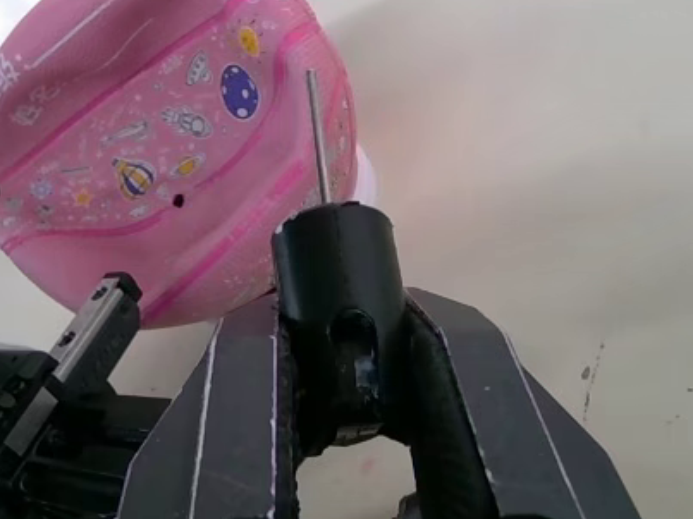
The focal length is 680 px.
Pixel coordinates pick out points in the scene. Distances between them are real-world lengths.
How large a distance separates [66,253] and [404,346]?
10.14 inches

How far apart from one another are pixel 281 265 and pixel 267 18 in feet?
0.602

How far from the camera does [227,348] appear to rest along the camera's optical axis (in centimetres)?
7.8

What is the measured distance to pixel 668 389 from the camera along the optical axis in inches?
7.30

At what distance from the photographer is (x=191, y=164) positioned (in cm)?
30.6

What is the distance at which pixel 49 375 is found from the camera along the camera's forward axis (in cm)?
18.6

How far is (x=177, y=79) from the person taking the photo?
29.7cm

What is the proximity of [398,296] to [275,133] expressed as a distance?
18.5cm

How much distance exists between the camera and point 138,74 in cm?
29.8

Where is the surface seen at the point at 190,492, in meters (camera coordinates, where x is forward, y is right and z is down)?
(0.060, -0.014, 0.021)

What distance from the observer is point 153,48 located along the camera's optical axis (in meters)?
0.287

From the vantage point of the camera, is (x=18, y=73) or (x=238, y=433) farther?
(x=18, y=73)

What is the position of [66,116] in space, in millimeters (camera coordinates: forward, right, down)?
(307, -132, -68)

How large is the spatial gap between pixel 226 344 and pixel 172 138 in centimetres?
24.8

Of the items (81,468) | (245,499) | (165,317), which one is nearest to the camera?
(245,499)

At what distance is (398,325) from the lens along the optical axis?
88 millimetres

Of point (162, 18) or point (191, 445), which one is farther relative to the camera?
point (162, 18)
